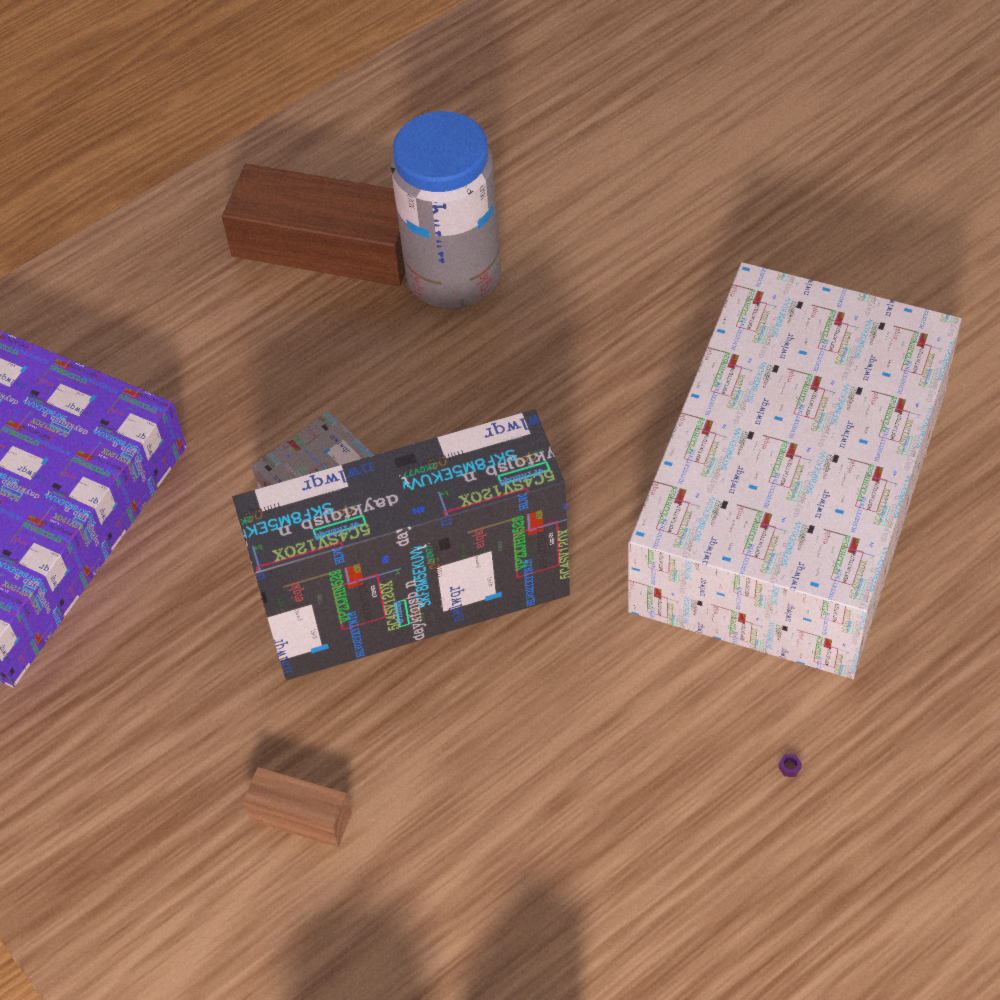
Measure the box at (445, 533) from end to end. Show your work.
Physical span ≈ 20.2 cm
Opposite edges: (259, 588), (565, 499)
Span in pixels = sqrt((565 - 259)^2 + (588 - 499)^2) = 319 px
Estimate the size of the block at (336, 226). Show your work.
Physical span ≈ 13.8 cm
Opposite edges: (226, 207), (400, 238)
Span in pixels = sqrt((400 - 226)^2 + (238 - 207)^2) = 177 px
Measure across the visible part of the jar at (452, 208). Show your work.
Physical span ≈ 7.1 cm
Opposite edges: (397, 214), (495, 205)
Span in pixels = sqrt((495 - 397)^2 + (214 - 205)^2) = 98 px
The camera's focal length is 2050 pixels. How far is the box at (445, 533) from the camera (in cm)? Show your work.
Depth = focal length * physical span / span in pixels = 2050 * 20.2 / 319 = 129.8 cm
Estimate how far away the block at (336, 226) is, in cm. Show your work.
Depth = focal length * physical span / span in pixels = 2050 * 13.8 / 177 = 159.8 cm
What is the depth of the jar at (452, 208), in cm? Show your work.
Depth = focal length * physical span / span in pixels = 2050 * 7.1 / 98 = 148.5 cm
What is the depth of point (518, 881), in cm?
130.1
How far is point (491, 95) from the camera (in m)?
1.68
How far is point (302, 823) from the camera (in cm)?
130.6
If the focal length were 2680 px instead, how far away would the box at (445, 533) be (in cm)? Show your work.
Depth = focal length * physical span / span in pixels = 2680 * 20.2 / 319 = 169.7 cm
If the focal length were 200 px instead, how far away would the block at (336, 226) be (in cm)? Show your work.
Depth = focal length * physical span / span in pixels = 200 * 13.8 / 177 = 15.6 cm
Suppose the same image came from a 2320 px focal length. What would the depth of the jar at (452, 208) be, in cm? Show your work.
Depth = focal length * physical span / span in pixels = 2320 * 7.1 / 98 = 168.1 cm
